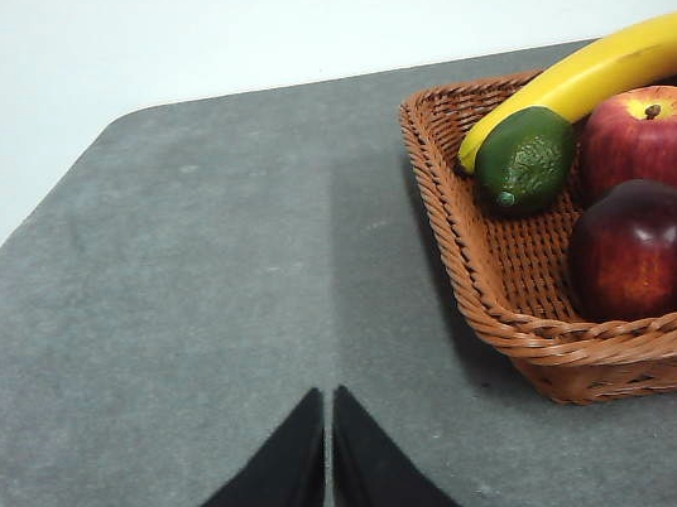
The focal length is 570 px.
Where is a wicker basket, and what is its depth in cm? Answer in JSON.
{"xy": [505, 269], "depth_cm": 32.5}
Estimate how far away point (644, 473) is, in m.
0.223
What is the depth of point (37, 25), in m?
0.663
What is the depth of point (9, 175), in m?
0.760
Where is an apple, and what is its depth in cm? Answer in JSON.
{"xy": [643, 244], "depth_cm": 24.5}
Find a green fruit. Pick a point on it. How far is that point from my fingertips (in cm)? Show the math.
Where the fingertips would meet: at (333, 404), depth ≈ 12.3 cm
Green fruit: at (526, 158), depth ≈ 33.5 cm
Forward = object depth − fingertip depth = 33.5 − 12.3 = 21.2 cm
Right of the fingertips ≈ 11.4 cm
Down from the fingertips ≈ -9.3 cm
Total distance = √(forward² + right² + down²) = √(21.2² + 11.4² + (-9.3)²) = 25.8 cm
